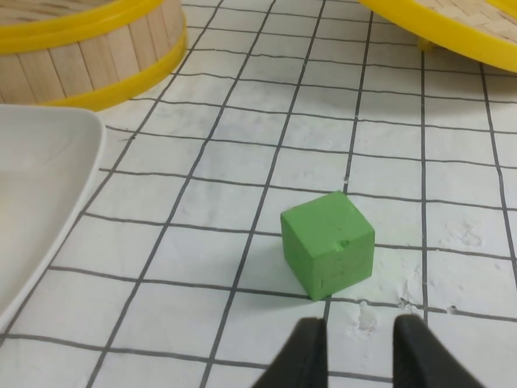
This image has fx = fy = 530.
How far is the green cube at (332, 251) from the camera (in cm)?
26.5
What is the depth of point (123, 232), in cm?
29.6
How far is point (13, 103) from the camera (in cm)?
35.5
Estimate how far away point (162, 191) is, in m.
0.322
